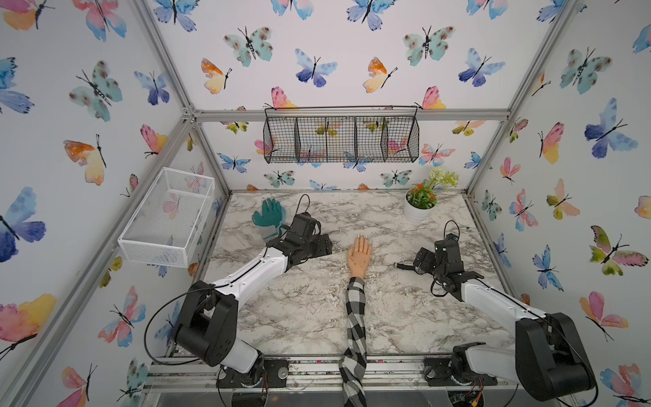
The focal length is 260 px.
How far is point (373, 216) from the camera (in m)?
1.149
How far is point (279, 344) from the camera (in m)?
0.815
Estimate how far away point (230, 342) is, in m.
0.469
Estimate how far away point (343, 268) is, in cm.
97.6
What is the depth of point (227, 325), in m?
0.437
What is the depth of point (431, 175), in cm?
103.6
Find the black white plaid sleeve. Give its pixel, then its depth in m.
(356, 353), 0.745 m
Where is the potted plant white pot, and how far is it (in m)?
(421, 198), 0.998 m
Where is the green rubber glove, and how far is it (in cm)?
(273, 213), 113.9 cm
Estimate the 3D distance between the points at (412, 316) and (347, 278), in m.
0.255
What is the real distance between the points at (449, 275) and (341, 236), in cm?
49.1
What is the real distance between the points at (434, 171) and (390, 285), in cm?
48.3
